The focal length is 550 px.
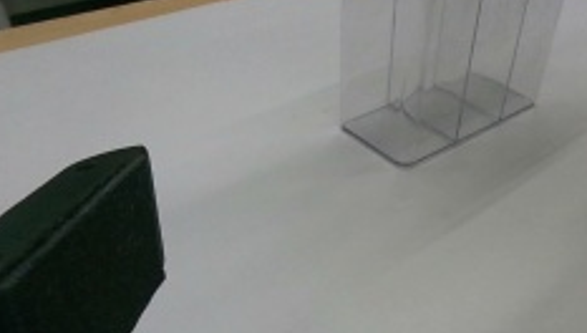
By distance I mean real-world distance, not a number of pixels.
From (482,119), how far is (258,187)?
0.142m

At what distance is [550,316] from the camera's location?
0.215 meters

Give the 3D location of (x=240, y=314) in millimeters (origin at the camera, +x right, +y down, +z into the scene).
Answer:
(-21, 61, 228)

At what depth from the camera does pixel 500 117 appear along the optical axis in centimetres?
33.6

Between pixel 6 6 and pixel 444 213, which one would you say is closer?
pixel 444 213

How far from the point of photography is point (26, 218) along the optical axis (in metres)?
0.071

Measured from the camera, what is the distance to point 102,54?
1.442 ft

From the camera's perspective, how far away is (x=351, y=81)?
0.312 m

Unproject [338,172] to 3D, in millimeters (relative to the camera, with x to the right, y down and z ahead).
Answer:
(26, 4, 306)

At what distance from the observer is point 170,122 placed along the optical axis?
0.357 metres

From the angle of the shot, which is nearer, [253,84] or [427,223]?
[427,223]

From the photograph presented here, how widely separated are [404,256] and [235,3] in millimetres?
350

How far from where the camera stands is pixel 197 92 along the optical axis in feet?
1.275

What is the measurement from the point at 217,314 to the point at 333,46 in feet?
0.908

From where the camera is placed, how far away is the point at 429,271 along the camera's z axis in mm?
241

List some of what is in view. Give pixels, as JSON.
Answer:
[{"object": "clear plastic holder", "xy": [444, 44]}]

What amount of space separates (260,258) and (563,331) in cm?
13.5

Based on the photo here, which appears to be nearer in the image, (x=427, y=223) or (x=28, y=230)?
(x=28, y=230)
